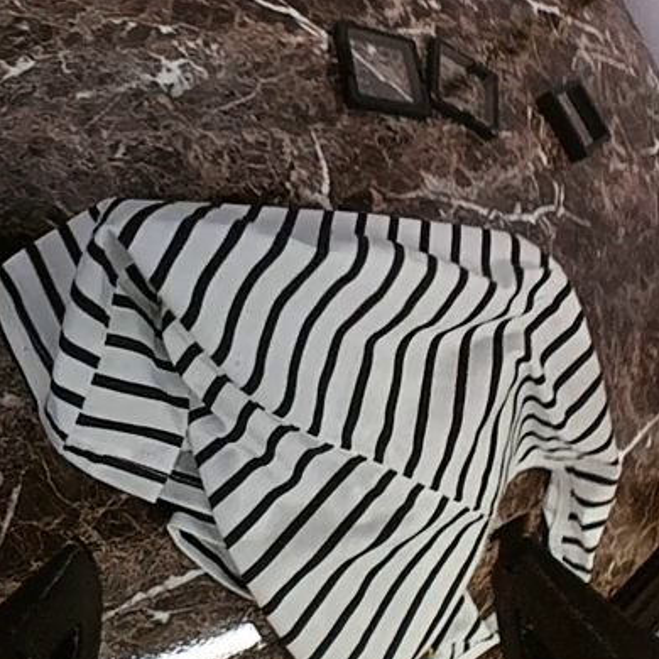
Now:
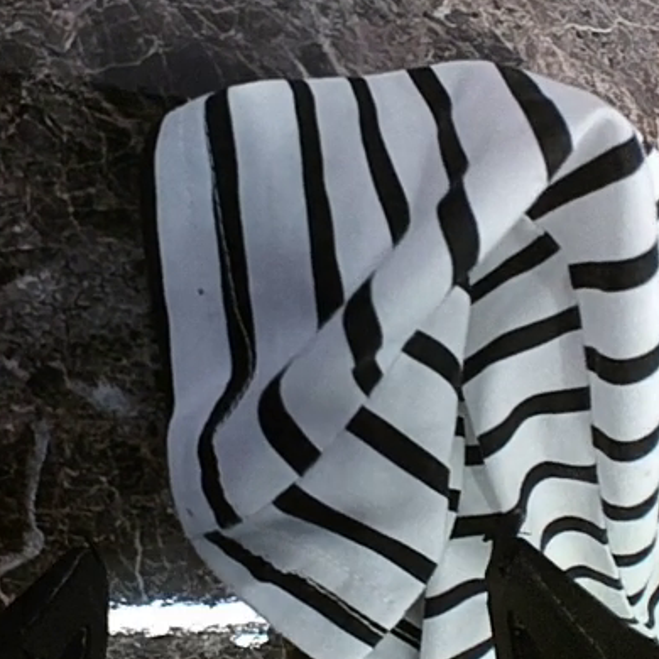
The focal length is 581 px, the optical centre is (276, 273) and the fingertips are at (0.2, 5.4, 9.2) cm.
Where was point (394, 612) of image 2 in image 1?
[166, 463]
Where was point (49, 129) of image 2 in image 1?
out of view
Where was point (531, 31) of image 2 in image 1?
[184, 131]
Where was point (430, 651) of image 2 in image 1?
[207, 485]
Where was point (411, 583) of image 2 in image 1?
[170, 448]
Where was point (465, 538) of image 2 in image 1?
[198, 419]
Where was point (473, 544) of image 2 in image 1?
[205, 421]
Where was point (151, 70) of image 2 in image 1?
out of view
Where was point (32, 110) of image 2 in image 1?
out of view
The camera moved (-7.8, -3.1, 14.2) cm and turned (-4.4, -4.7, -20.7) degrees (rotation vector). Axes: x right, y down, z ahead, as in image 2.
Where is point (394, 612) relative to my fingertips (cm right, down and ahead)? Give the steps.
Match in image 1: (166, 463)
Lens distortion: too large to triangulate
Depth by eye ~ 10.6 cm
Right of the camera ~ 2.5 cm
Down from the camera ~ 7.1 cm
From the fingertips = (right, down, depth) - fingertips = (2.5, 7.1, 10.6) - (0.2, 5.4, 9.2) = (2.3, 1.7, 1.4) cm
Between the fingers? no
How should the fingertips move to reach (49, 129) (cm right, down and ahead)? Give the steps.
Match in image 1: out of view, so can't triangulate
Depth by eye ~ 11.5 cm
Right of the camera ~ -4.8 cm
Down from the camera ~ -3.1 cm
From the fingertips = (right, down, depth) - fingertips = (-4.8, -3.1, 11.5) - (0.2, 5.4, 9.2) = (-5.0, -8.5, 2.3) cm
Between the fingers? no
